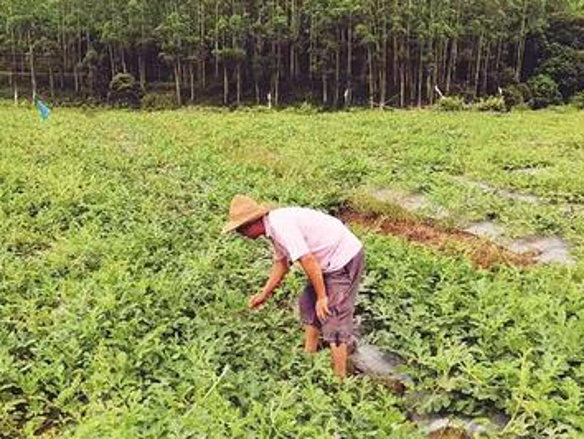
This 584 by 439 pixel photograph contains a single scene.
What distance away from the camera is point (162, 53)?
46661mm

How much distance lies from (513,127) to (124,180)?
1835cm

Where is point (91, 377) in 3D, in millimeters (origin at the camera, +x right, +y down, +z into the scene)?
(-1397, 1097, 4241)

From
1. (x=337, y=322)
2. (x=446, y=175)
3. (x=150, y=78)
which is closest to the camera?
(x=337, y=322)

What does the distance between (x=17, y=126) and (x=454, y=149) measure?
15.2 metres

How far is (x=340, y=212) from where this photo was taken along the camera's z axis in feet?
35.9

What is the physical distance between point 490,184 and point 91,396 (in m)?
10.8

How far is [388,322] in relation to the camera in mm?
5789

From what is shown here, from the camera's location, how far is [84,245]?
7238 millimetres

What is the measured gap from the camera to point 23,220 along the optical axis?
8384mm

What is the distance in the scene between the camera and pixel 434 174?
45.9 ft

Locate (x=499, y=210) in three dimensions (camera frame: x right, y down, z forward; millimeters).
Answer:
(3300, -156, 10317)

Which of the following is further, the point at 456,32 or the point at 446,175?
the point at 456,32

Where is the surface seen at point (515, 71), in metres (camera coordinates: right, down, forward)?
(17.45, -11.65, 50.23)

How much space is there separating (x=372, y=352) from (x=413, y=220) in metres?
4.87

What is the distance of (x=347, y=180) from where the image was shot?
519 inches

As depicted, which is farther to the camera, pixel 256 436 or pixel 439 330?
pixel 439 330

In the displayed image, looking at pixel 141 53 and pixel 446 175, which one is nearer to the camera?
pixel 446 175

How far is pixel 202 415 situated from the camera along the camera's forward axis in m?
3.51

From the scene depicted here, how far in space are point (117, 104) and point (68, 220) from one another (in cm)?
3886

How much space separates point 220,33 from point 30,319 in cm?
4339

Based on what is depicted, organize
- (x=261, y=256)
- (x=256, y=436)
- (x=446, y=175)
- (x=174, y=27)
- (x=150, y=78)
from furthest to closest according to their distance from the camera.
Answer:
(x=150, y=78)
(x=174, y=27)
(x=446, y=175)
(x=261, y=256)
(x=256, y=436)

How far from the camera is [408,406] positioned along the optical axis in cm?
472
